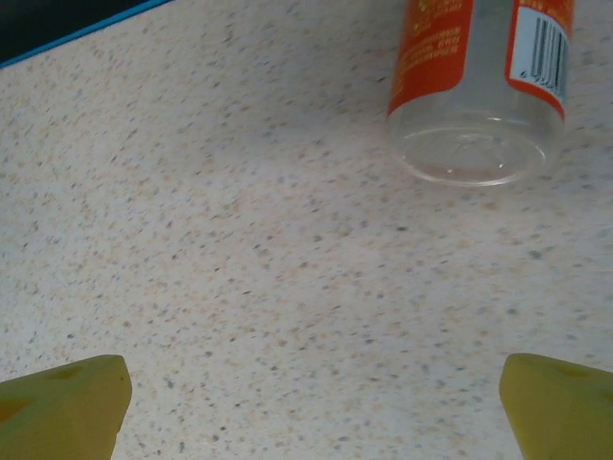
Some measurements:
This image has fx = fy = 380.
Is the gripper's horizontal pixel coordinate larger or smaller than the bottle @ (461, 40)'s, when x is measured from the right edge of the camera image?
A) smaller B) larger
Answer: B
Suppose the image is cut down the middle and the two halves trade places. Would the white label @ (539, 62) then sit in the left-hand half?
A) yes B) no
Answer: A
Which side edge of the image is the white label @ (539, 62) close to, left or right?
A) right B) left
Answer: A
